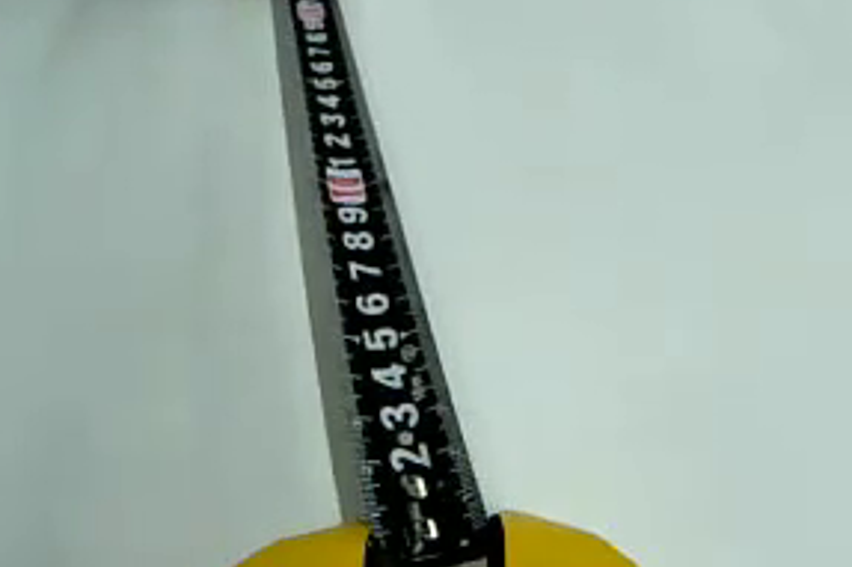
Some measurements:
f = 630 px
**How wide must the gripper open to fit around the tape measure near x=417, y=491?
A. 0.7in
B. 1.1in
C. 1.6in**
B. 1.1in

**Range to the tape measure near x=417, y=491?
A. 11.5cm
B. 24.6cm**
A. 11.5cm

